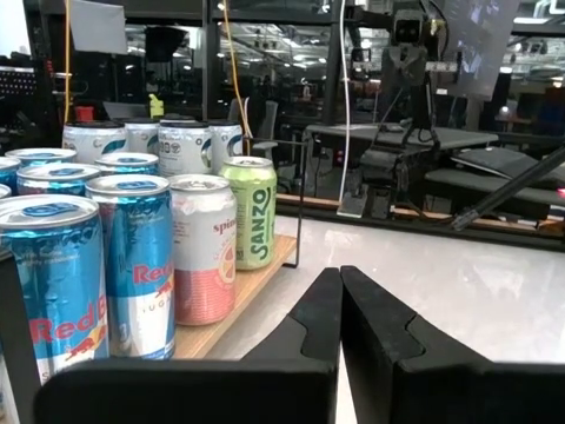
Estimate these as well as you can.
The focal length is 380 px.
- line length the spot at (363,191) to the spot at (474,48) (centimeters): 61.6
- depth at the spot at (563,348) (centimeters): 39.7
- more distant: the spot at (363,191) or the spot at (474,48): spot at (474,48)
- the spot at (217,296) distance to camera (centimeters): 32.1
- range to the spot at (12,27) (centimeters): 316.8
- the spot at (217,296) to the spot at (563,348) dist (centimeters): 37.7
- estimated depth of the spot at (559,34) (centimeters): 286.8
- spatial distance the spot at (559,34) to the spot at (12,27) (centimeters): 435.8
